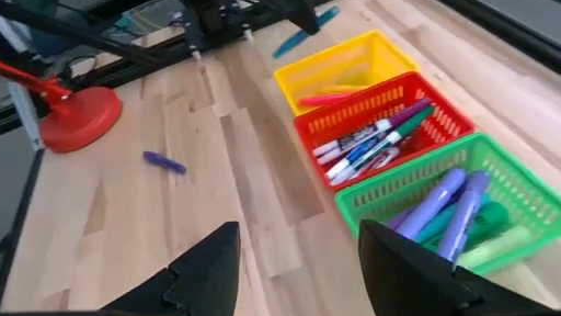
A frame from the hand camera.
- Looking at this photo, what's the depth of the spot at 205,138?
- 0.518 m
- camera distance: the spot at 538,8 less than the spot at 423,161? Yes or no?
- No
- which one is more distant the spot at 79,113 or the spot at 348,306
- The spot at 79,113
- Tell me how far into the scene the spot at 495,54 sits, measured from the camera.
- 0.483 m
